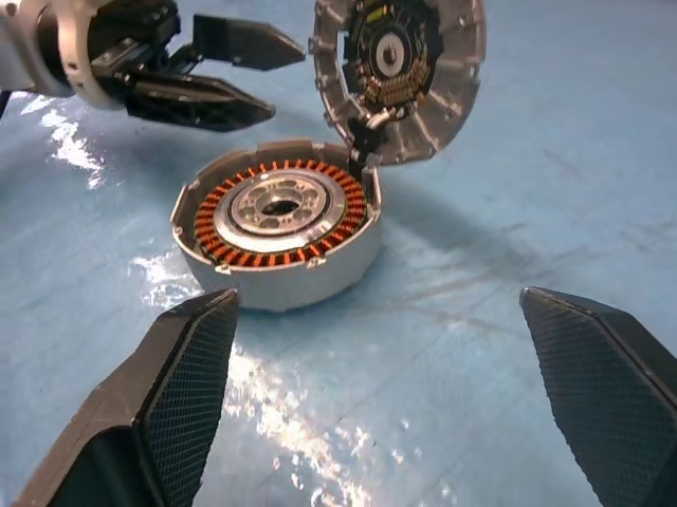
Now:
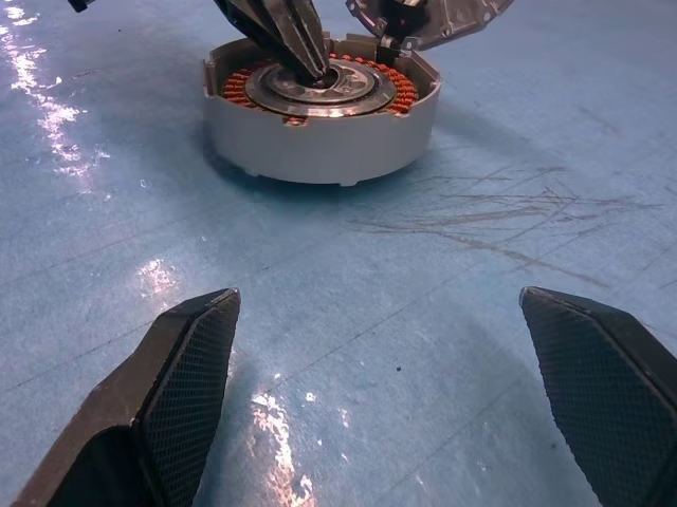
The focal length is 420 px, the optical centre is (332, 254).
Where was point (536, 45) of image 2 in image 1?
[507, 85]
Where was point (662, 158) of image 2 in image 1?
[620, 200]
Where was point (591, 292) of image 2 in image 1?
hidden
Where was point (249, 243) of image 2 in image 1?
[254, 338]
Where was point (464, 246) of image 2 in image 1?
[433, 319]
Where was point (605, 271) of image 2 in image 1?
hidden
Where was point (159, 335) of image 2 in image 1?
on the gripper
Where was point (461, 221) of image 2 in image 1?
[430, 294]
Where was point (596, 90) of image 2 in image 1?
[562, 129]
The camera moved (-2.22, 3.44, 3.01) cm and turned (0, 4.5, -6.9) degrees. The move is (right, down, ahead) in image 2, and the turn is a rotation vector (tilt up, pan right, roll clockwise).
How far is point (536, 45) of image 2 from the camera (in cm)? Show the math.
Match in image 1: (507, 85)
Lens distortion: small
With the camera's turn undone = (507, 85) rotated by (0, -4.5, 6.9) degrees = (488, 110)
Shift in y = 110 - 45 = 65 px
Pixels from centre = 110 - 254 = -144 px
Depth = (focal length * move down - pixels from centre * move ahead) / shift = (420 * 3.44 - (-144) * 3.01) / 65 = (1444.8 - (-433.44)) / 65 = 1878.24 / 65 = 28.9 cm
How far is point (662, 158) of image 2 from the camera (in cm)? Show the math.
Match in image 1: (620, 200)
Lens distortion: small
With the camera's turn undone = (620, 200) rotated by (0, -4.5, 6.9) degrees = (578, 234)
Shift in x = 578 - 662 = -84 px
Pixels from centre = 578 - 332 = 246 px
Depth = (focal length * move right - pixels from centre * move ahead) / shift = (420 * (-2.22) - 246 * 3.01) / (-84) = (-932.4 - 740.46) / (-84) = -1672.86 / (-84) = 19.9 cm
